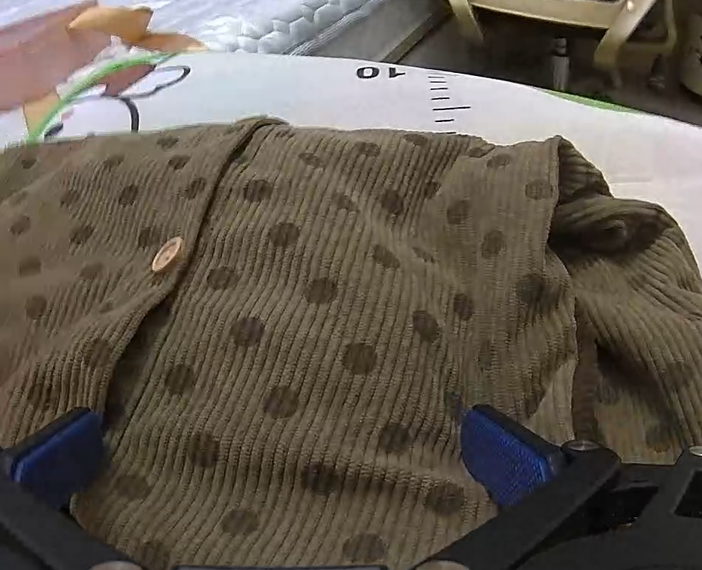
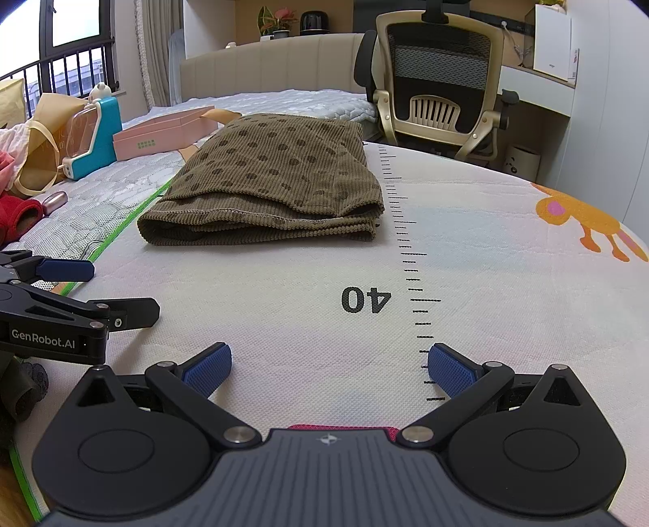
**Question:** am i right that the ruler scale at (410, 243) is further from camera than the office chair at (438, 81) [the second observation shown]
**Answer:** No.

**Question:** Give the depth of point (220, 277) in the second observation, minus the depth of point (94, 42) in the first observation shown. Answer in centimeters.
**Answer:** -32.8 centimetres.

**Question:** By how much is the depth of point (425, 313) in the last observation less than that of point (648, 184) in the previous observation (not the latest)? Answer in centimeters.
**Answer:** 5.9 centimetres.

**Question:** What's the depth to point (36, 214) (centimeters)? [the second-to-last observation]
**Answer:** 20.1 centimetres.

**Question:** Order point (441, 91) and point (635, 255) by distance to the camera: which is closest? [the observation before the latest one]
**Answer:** Point (635, 255).

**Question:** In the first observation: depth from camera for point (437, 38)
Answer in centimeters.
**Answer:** 106.8 centimetres.

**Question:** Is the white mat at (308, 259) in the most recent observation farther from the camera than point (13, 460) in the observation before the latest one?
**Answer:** Yes.

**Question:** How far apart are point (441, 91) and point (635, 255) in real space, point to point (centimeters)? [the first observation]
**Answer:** 16.8 centimetres.

